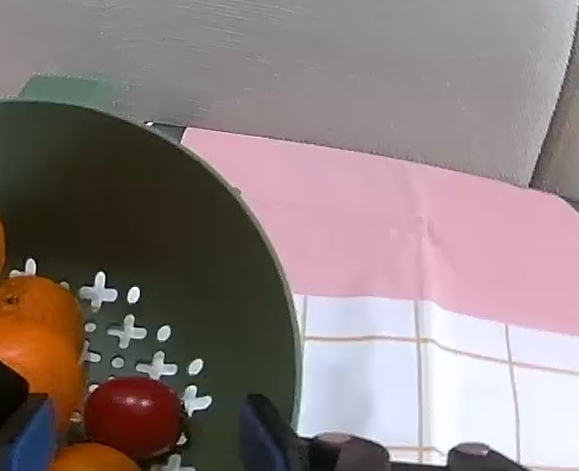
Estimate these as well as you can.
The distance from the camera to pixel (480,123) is 38.1cm.
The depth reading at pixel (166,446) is 20.7cm.
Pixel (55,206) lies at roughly 24.2cm from the camera.
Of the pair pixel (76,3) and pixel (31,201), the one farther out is pixel (76,3).
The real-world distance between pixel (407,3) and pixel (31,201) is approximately 23.7cm.
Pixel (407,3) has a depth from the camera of 34.8cm.
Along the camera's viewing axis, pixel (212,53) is 35.3cm out.
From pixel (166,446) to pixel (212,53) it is 23.0cm.
